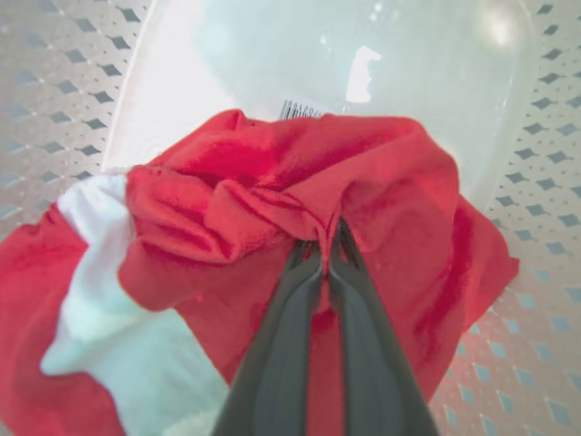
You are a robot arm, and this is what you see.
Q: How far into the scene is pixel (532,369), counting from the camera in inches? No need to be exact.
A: 5 in
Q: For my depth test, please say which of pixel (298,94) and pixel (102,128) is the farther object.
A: pixel (298,94)
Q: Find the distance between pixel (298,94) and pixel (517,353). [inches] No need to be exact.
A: 7 in
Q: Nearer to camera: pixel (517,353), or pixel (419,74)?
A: pixel (517,353)
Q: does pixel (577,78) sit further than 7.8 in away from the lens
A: no
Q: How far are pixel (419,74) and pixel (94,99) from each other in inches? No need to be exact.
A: 6 in
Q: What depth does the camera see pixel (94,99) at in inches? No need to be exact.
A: 5 in
